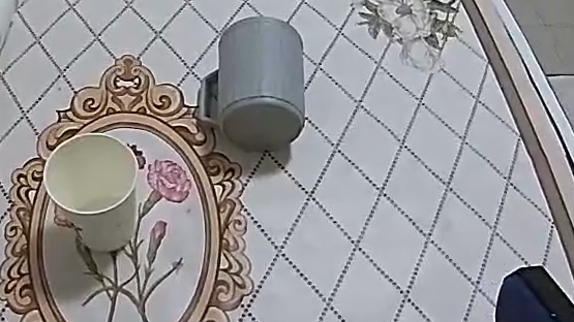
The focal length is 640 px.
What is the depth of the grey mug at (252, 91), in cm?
60.1
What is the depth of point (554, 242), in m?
0.540
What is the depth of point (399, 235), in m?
0.545
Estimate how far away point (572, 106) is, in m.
1.059
